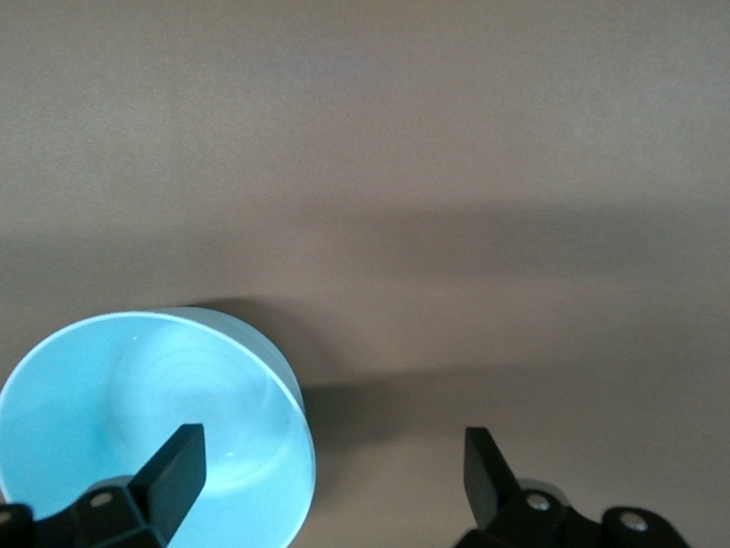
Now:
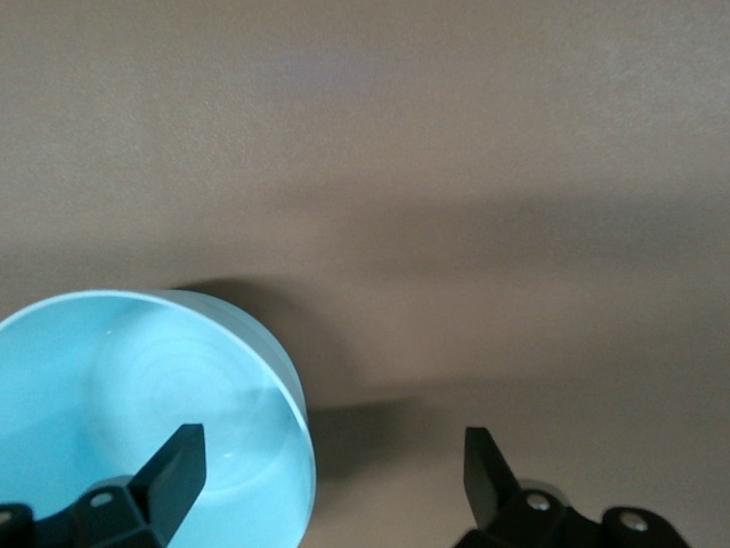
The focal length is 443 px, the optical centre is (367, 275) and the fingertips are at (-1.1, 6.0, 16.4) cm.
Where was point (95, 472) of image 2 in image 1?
[110, 462]
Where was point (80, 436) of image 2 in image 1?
[97, 431]
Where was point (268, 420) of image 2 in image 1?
[270, 421]
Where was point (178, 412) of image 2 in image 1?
[188, 412]
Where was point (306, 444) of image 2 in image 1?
[305, 444]
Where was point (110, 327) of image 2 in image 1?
[130, 339]
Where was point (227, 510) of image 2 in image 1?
[232, 501]
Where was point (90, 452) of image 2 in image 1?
[106, 445]
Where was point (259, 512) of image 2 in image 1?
[263, 501]
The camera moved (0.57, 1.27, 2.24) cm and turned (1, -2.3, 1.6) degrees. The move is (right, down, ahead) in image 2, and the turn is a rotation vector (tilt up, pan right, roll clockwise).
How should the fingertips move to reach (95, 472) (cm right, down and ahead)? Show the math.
In image 1: (110, 462)
Lens distortion: small
Corrected for the turn = (110, 462) rotated by (-1, 2.3, -1.6) degrees = (137, 474)
Disparity in x = 137 - 95 = 42 px
Pixels from centre = 137 - 367 = -230 px
Depth = (focal length × move right - pixels from centre × move ahead) / disparity = (443 × 0.57 - (-230) × 2.24) / 42 = (252.51 - (-515.2)) / 42 = 767.71 / 42 = 18.3 cm
Right of the camera ≈ -11.4 cm
Down from the camera ≈ 8.2 cm
From the fingertips = (right, down, depth) - fingertips = (-11.4, 8.2, 18.3) - (-1.1, 6.0, 16.4) = (-10.3, 2.2, 1.9) cm
Between the fingers? no
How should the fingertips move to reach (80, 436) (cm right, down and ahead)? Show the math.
In image 1: (97, 431)
Lens distortion: small
Corrected for the turn = (97, 431) rotated by (-1, 2.3, -1.6) degrees = (124, 443)
Disparity in x = 124 - 80 = 44 px
Pixels from centre = 124 - 367 = -243 px
Depth = (focal length × move right - pixels from centre × move ahead) / disparity = (443 × 0.57 - (-243) × 2.24) / 44 = (252.51 - (-544.32)) / 44 = 796.83 / 44 = 18.1 cm
Right of the camera ≈ -11.9 cm
Down from the camera ≈ 6.7 cm
From the fingertips = (right, down, depth) - fingertips = (-11.9, 6.7, 18.1) - (-1.1, 6.0, 16.4) = (-10.8, 0.7, 1.7) cm
Between the fingers? no
